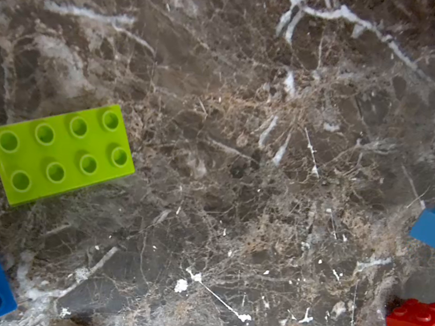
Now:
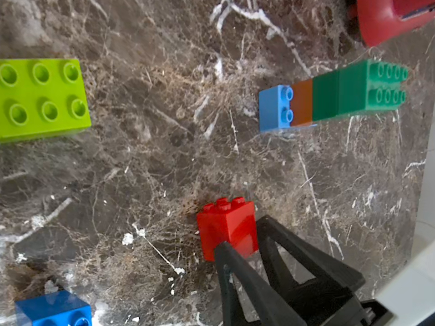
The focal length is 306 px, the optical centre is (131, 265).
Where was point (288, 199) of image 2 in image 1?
[389, 223]
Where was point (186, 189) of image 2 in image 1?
[251, 225]
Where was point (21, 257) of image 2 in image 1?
[65, 311]
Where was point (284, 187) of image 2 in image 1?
[382, 209]
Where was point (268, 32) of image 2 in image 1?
[354, 29]
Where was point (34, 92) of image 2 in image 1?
[72, 146]
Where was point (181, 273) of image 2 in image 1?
[247, 320]
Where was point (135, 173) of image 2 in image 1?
[189, 212]
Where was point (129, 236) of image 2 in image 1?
[182, 282]
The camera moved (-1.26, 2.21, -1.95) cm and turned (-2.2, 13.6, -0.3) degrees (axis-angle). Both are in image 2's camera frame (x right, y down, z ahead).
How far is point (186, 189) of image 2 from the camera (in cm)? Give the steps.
Match in image 1: (251, 225)
Lens distortion: small, but non-square pixels can throw off triangulation
Estimated depth ≈ 24.1 cm
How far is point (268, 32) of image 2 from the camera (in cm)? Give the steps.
Match in image 1: (354, 29)
Lens distortion: small, but non-square pixels can throw off triangulation
Estimated depth ≈ 26.8 cm
